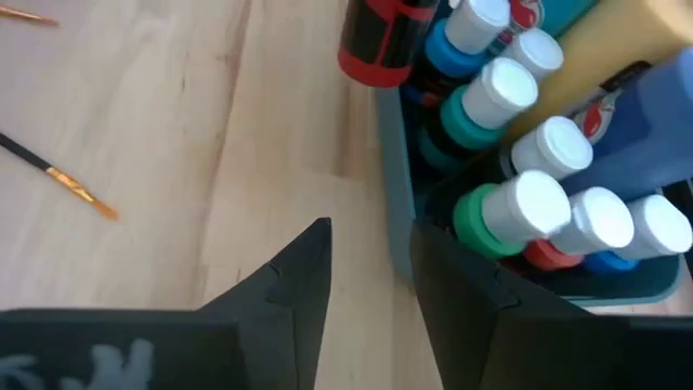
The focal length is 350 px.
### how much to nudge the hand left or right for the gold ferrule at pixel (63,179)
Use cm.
The sideways correction needed to align the end effector with the gold ferrule at pixel (63,179) is 15.7 centimeters to the left.

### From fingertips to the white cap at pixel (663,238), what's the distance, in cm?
Straight-line range from the fingertips to the white cap at pixel (663,238): 13.3 centimeters.

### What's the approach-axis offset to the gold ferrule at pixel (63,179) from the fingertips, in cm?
Looking down the gripper's axis, the fingertips are behind the gold ferrule at pixel (63,179) by 7.7 centimeters.

